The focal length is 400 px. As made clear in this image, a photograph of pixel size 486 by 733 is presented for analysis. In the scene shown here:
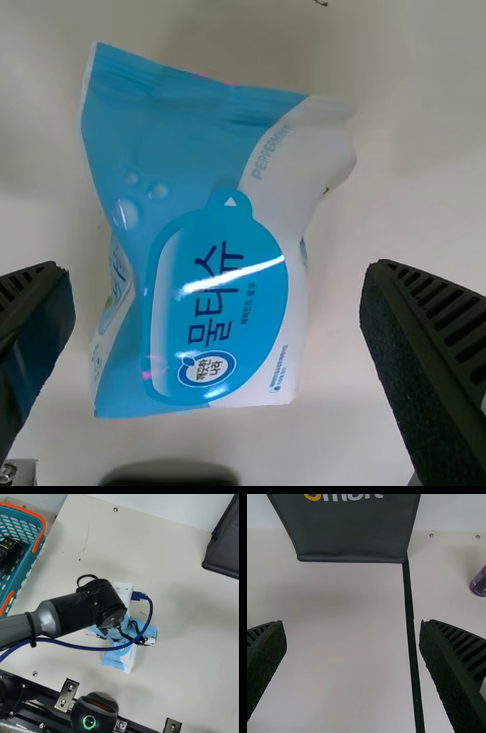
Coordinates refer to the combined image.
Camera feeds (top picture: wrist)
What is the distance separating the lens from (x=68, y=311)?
0.11 m

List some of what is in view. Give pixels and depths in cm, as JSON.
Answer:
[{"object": "wet wipes pack", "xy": [212, 293], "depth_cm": 10.9}]

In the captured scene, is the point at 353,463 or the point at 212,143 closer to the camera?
the point at 212,143

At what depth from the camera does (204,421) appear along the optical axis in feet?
0.72

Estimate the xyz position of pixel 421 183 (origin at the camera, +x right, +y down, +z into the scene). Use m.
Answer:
(0.081, -0.027, 0.179)

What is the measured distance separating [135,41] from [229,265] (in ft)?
0.29

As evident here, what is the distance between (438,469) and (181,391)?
2.84 inches

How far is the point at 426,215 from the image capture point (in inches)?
7.34

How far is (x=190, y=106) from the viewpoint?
0.348 ft

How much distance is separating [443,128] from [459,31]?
0.123ft

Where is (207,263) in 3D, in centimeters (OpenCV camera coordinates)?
(-0.9, 0.5, 10.5)

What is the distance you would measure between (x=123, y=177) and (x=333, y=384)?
0.587 ft

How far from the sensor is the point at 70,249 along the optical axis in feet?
0.55

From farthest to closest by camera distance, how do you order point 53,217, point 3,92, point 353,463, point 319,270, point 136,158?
point 353,463 → point 319,270 → point 53,217 → point 3,92 → point 136,158

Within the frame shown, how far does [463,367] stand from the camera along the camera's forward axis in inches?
2.90

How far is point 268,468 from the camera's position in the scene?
0.813 feet

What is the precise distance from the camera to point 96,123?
0.10 meters

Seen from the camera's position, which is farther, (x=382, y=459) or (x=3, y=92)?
(x=382, y=459)
